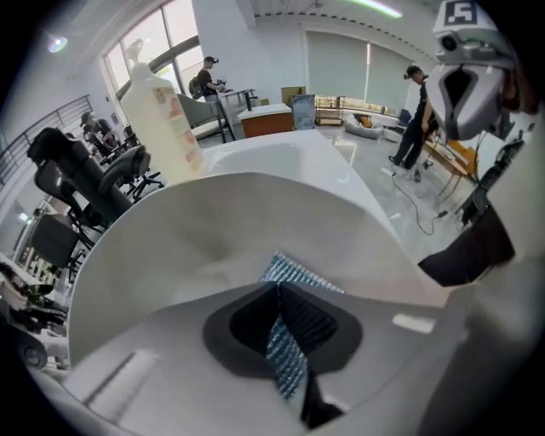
Would you say the point at x=369, y=228 or the point at x=173, y=212 is farther from the camera?

It's the point at x=173, y=212.

Is the point at x=175, y=290 less than 200 millimeters out from the lens?

Yes.

In three-dimensional space, how far apart are the point at x=219, y=194 and the point at x=175, y=290?

Best guess: 131 millimeters.

